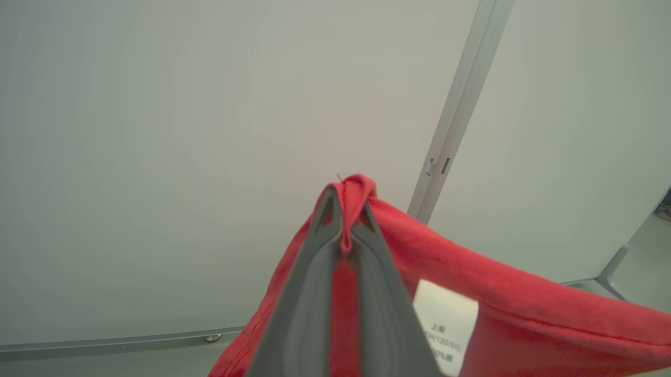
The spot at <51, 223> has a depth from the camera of 14 inches.
